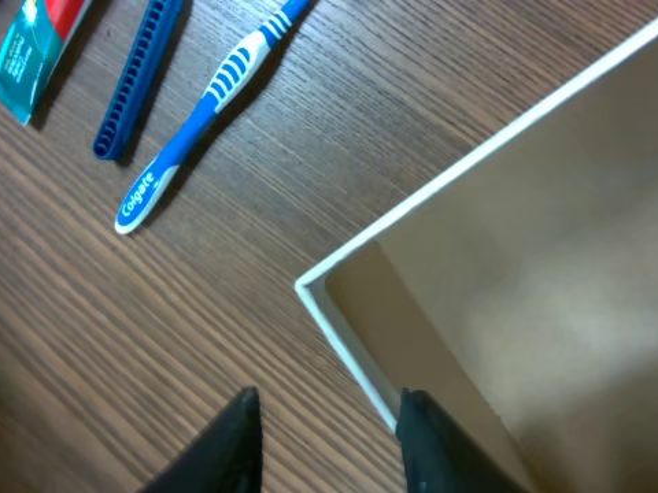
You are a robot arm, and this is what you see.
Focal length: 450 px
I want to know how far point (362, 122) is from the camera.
7.6 in.

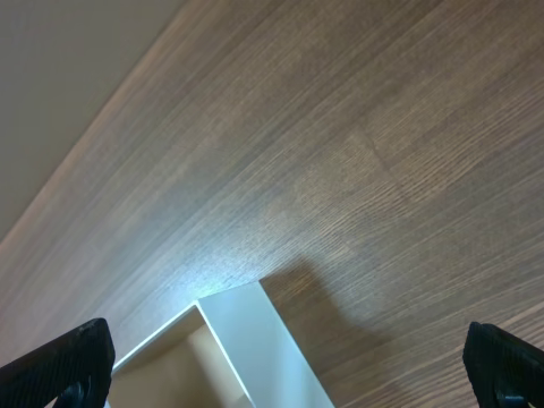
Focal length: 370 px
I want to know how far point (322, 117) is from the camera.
15.1 in.

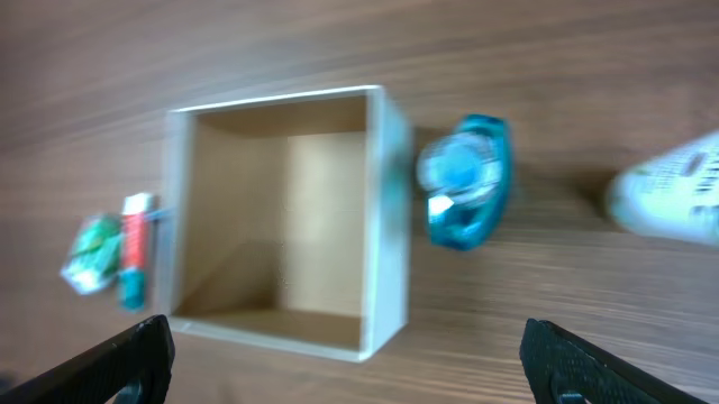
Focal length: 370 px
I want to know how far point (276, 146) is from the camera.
15.7 in.

